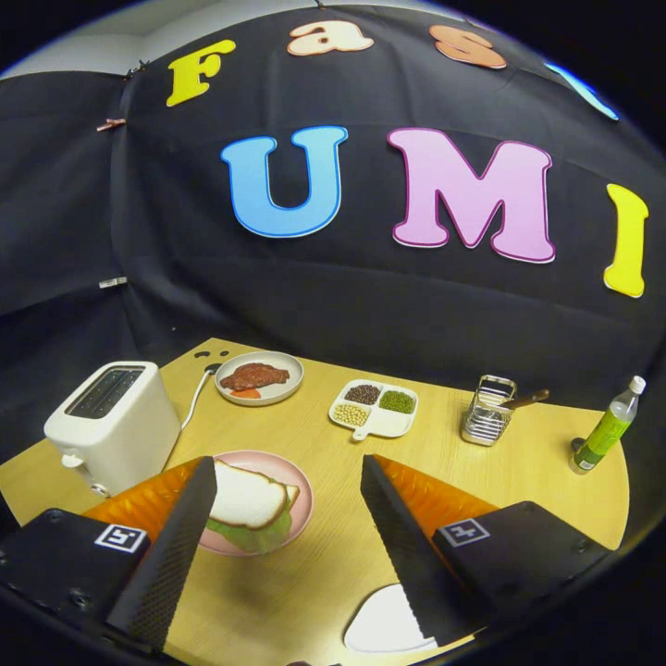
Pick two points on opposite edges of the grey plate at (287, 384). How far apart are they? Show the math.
Real span ≈ 19.6 cm
Opposite edges: (215, 382), (302, 376)
Apparent span = sqrt((302 - 215)^2 + (382 - 376)^2) = 87 px
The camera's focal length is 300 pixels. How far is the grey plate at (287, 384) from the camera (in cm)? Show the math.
Depth = focal length * real span / apparent span = 300 * 19.6 / 87 = 67.6 cm
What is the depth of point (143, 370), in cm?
43.9
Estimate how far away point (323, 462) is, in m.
0.446
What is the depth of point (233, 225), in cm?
71.2
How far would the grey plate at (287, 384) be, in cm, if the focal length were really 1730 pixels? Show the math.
Depth = focal length * real span / apparent span = 1730 * 19.6 / 87 = 389.7 cm
